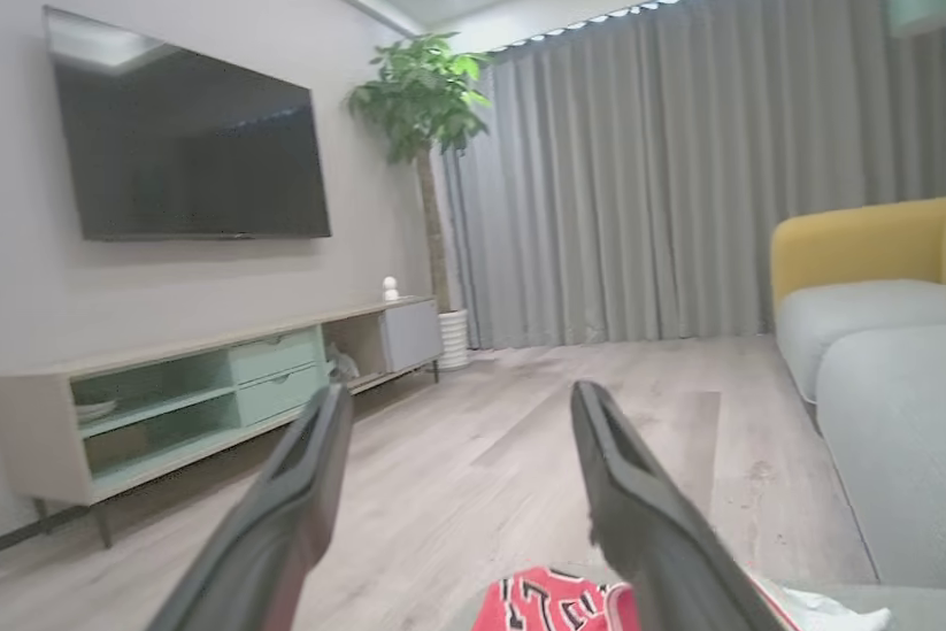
Query: In normalised coordinates running from -1 at the right edge to +1 at the left edge, is the wall TV's horizontal coordinate positive or negative?
Result: positive
Query: Treating the picture as a map oriented with south at the top, which is further south: the wall TV or the TV console?
Result: the wall TV
Query: To group a napkin with the TV console, which side of the photo, right or left, should it be placed on?
Result: left
Query: Suppose the TV console gets bumped leftward in the photo. Does that move it toward the centre?
Result: no
Query: If you faced the camera, which of your ears, right or left, would be nearer to the wall TV?
Result: right
Query: If the robot must leave behind whichever item appears nearer the top of the photo, which of the TV console or the potted plant does it take?
Result: the TV console
